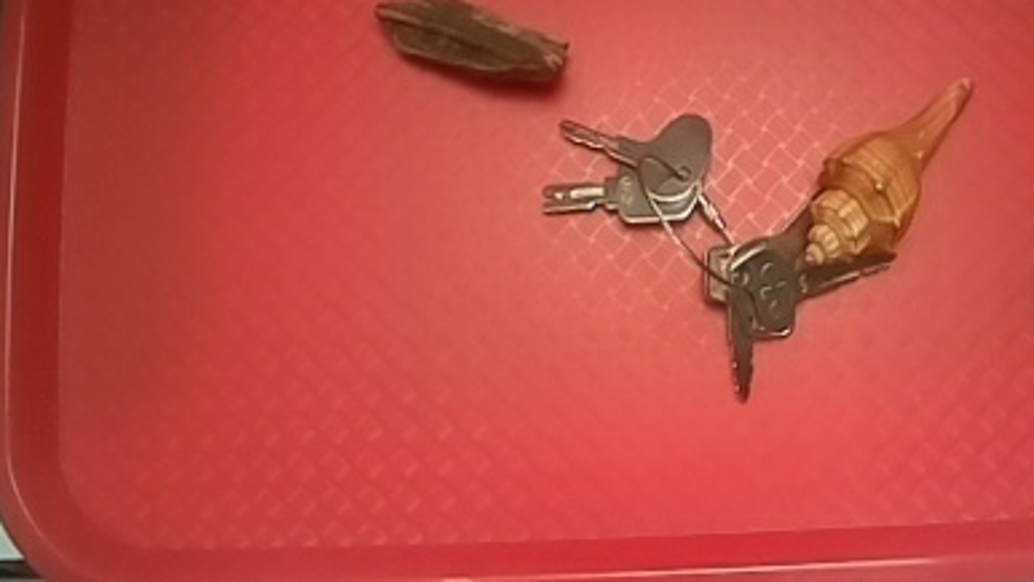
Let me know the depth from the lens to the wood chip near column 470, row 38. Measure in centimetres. Estimated at 29.3 cm.
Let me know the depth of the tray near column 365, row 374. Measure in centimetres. Estimated at 29.9 cm.
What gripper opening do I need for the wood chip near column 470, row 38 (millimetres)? It measures about 24 mm.
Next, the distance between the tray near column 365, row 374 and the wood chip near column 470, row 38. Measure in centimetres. That's roughly 11.8 cm.
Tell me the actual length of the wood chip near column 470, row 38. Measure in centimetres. It measures roughly 7.0 cm.
